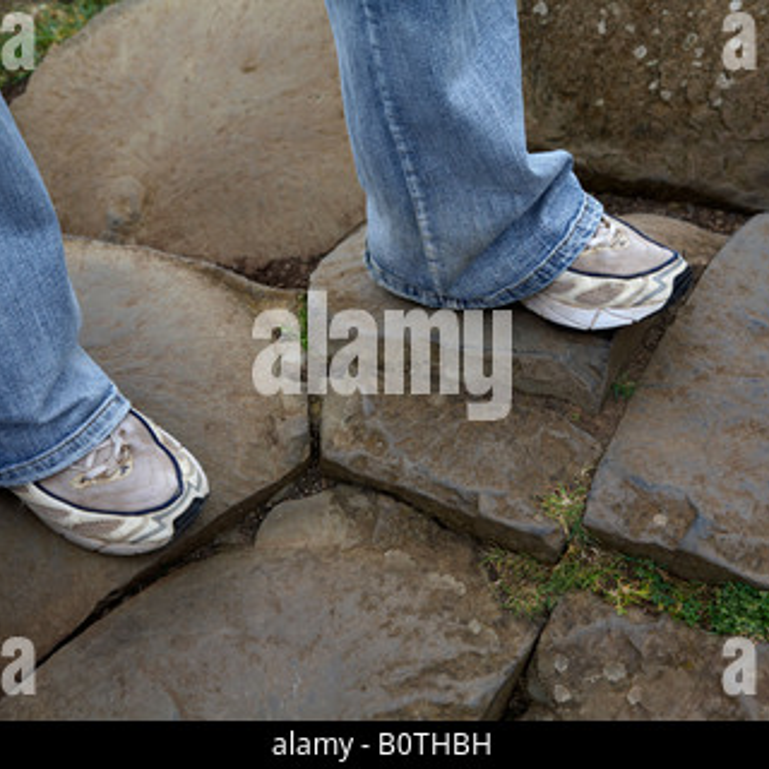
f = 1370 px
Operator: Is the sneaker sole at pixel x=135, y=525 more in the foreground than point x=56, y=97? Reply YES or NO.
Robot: YES
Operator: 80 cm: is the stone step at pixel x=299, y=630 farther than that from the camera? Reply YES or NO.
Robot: YES
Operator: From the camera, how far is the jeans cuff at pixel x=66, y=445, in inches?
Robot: Approx. 50.8 in
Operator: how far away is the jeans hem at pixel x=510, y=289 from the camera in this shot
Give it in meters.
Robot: Approx. 1.383 m
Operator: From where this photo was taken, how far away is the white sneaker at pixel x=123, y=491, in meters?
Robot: Approx. 1.305 m
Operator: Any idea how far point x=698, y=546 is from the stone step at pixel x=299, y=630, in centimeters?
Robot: Approx. 38.1 cm
